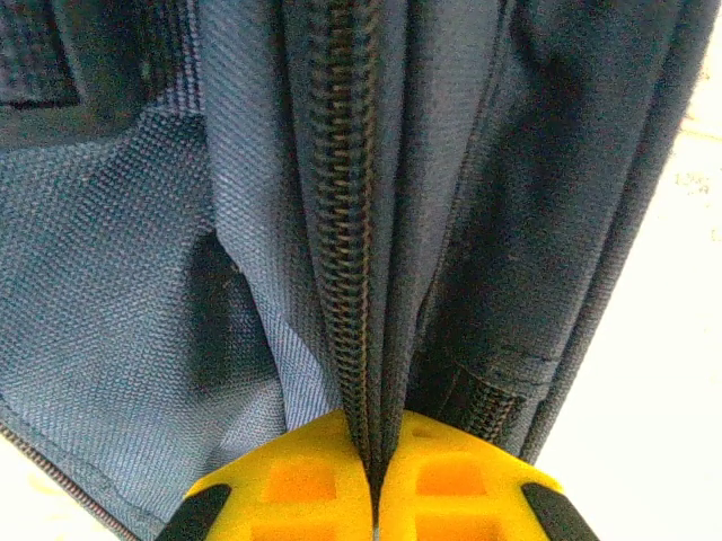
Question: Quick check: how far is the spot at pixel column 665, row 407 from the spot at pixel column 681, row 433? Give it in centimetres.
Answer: 3.4 centimetres

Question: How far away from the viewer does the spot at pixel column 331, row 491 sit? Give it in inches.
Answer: 2.5 inches

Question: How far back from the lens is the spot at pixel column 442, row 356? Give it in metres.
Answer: 0.096 metres

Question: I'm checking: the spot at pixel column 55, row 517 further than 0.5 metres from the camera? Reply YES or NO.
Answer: NO

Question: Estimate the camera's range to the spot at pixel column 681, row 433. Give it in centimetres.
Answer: 54.6 centimetres

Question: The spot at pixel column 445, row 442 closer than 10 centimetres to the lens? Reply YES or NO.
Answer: YES

